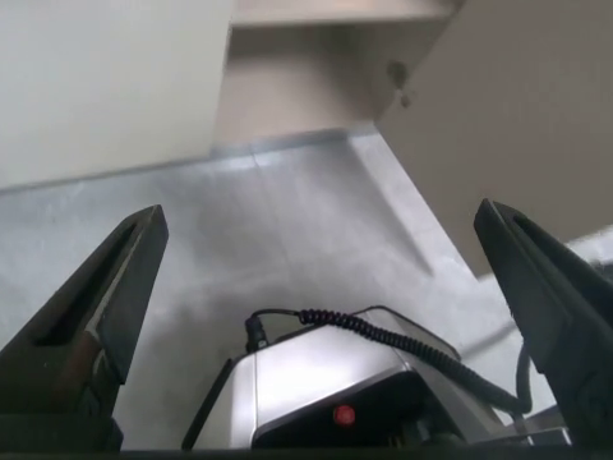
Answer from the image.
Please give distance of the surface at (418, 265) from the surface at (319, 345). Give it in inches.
Approximately 20 in
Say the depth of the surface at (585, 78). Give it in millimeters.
Approximately 466 mm
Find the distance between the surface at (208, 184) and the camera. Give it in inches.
Approximately 35 in
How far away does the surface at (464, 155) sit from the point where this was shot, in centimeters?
Approximately 66 cm
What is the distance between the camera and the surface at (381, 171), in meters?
Approximately 1.07 m
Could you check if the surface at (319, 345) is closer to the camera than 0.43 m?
No
